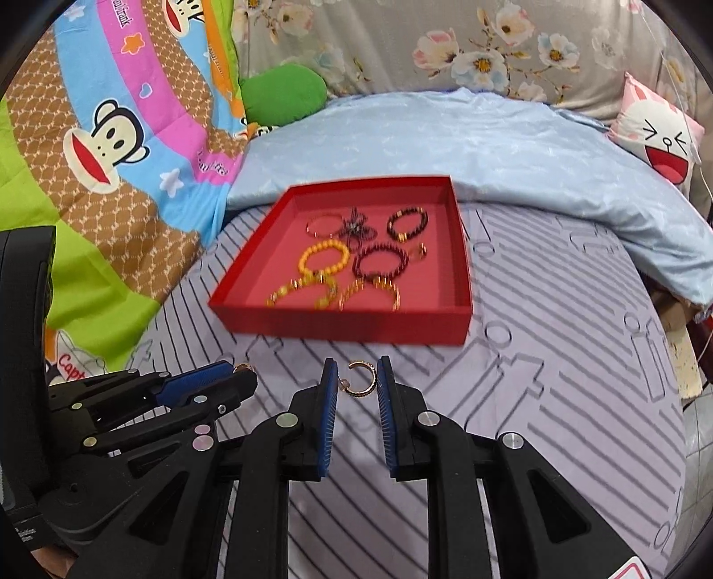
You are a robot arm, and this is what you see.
How far away from the viewer does the point at (366,480) sit? Answer in a sentence.
The point at (366,480) sits 16.7cm from the camera.
Check: the point at (188,320) nearer than 20cm to camera? Answer yes or no.
No.
Can you tell if the point at (240,167) is more than 40cm away from the camera? Answer yes or no.
Yes.
Checking: how far is the point at (543,260) from my camera right now? Answer in a sentence.
Seen from the camera, the point at (543,260) lies at a depth of 26.9cm.
the depth at the point at (440,82)? Answer in a sentence.
The point at (440,82) lies at roughly 78.4cm from the camera.
How far does the point at (156,249) lie from the point of view of this shot? Answer in a sentence.
Relative to the camera, the point at (156,249) sits at a depth of 38.8cm.
